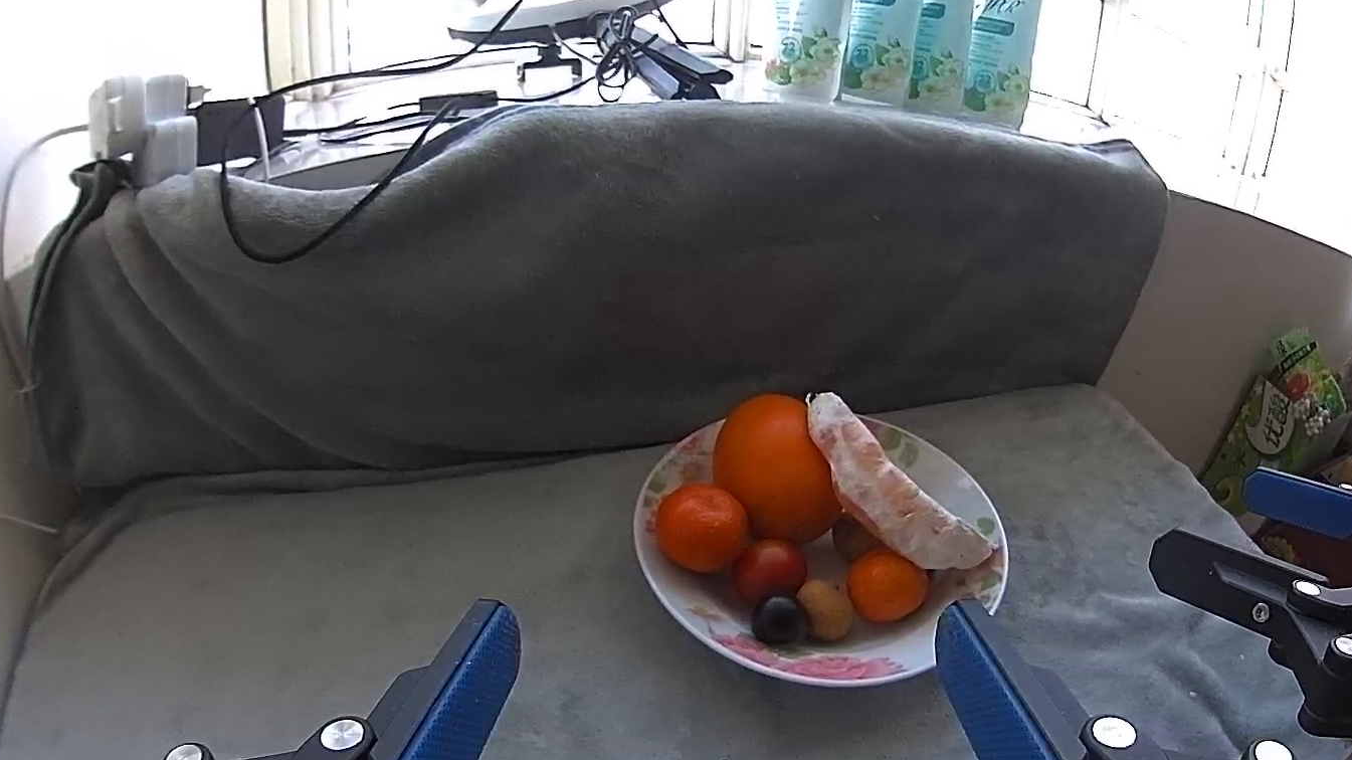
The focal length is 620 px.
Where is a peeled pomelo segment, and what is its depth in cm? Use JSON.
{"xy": [877, 491], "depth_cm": 25.4}
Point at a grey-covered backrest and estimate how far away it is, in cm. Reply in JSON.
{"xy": [580, 277], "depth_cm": 28.5}
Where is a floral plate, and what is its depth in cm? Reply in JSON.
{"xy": [882, 653], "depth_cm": 24.1}
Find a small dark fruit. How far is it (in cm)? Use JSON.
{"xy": [781, 617], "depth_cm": 24.3}
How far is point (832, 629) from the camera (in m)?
0.26
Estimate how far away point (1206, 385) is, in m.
0.55
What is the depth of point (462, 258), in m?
0.26
